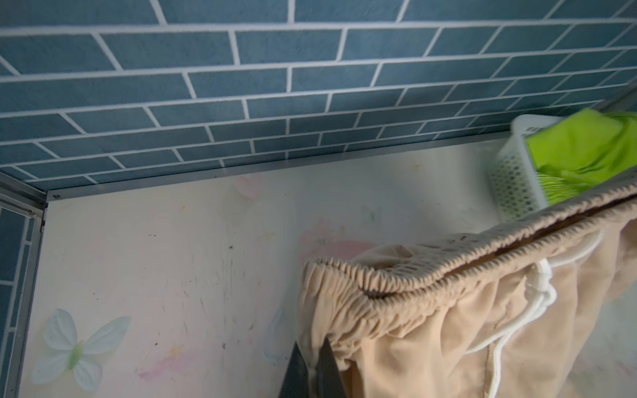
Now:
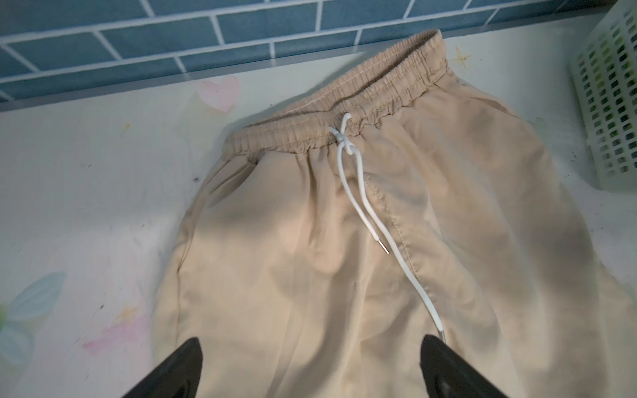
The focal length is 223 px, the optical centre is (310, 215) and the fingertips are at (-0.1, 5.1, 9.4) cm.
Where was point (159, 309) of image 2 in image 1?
[201, 346]
